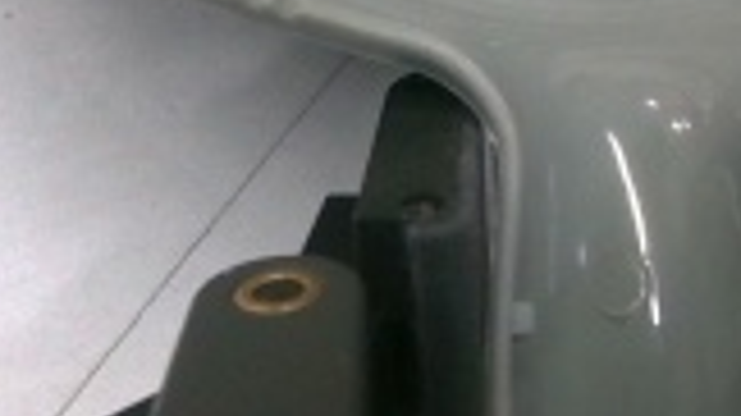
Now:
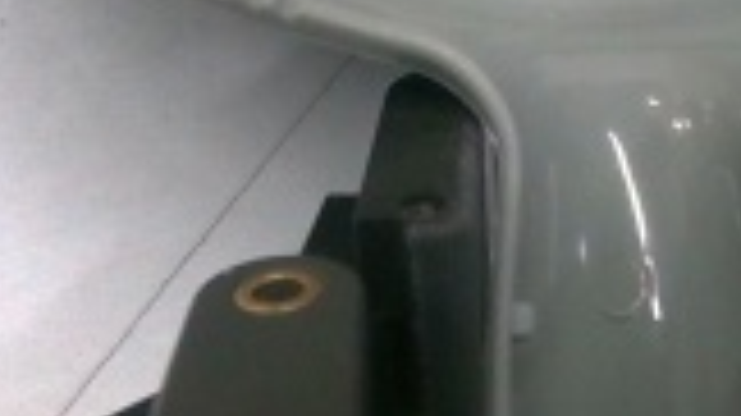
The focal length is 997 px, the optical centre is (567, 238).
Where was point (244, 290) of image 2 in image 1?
on the gripper
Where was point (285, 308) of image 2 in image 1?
on the gripper
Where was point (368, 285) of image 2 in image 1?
on the gripper
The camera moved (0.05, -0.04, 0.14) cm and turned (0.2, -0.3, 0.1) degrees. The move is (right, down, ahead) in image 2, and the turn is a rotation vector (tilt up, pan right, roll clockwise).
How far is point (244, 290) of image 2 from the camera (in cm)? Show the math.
Match in image 1: it moves with the camera, so can't triangulate
Estimated depth ≈ 7.8 cm
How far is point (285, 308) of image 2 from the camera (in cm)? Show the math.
Match in image 1: it moves with the camera, so can't triangulate
Estimated depth ≈ 7.6 cm
